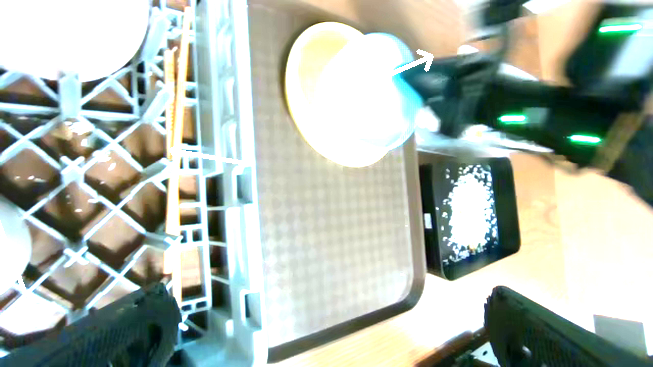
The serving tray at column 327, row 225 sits 40.9 centimeters from the camera.
